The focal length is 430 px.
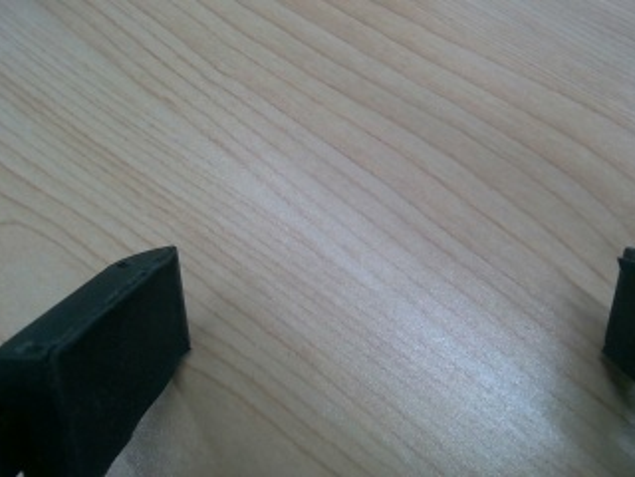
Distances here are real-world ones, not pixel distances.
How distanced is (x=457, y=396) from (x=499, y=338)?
1.6cm

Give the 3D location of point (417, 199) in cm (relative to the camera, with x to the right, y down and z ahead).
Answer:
(2.7, -1.0, 11.2)

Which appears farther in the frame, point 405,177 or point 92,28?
point 92,28

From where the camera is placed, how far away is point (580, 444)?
8.4 cm

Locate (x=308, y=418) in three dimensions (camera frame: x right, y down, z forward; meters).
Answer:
(-0.002, 0.038, 0.092)

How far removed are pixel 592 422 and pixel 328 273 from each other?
0.216 ft

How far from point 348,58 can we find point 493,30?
0.162 feet

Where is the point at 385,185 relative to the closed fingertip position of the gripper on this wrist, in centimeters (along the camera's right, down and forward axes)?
(-0.1, -2.0, 0.3)

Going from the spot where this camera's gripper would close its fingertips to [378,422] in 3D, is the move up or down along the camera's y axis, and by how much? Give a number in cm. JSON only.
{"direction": "down", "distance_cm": 3.2}

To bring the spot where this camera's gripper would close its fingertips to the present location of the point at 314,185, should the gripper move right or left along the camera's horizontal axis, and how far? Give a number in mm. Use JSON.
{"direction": "left", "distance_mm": 20}

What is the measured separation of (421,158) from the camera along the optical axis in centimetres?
11.7

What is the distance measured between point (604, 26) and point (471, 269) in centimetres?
10.2

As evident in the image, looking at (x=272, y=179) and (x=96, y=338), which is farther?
(x=272, y=179)

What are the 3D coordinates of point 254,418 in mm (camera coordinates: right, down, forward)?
(-13, 38, 93)

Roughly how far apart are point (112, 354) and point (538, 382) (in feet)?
0.273

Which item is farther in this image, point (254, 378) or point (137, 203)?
point (137, 203)

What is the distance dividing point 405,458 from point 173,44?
0.453ft

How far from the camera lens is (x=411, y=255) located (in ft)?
0.344

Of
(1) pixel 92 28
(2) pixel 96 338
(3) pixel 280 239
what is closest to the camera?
(2) pixel 96 338

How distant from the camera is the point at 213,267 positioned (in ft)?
0.355

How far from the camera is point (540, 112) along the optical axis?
0.396 feet

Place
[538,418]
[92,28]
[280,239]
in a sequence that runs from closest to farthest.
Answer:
1. [538,418]
2. [280,239]
3. [92,28]

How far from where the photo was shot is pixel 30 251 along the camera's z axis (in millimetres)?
114

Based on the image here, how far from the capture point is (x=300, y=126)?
125 millimetres

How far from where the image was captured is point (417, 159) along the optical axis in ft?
0.384

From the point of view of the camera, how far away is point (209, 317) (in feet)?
0.338

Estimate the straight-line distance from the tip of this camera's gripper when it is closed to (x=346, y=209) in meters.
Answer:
0.018
